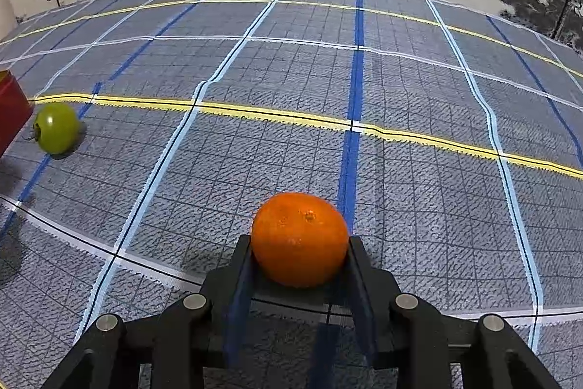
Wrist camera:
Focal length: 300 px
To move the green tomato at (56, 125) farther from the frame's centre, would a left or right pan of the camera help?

right

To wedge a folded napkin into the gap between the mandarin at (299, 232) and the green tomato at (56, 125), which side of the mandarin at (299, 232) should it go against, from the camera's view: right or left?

left

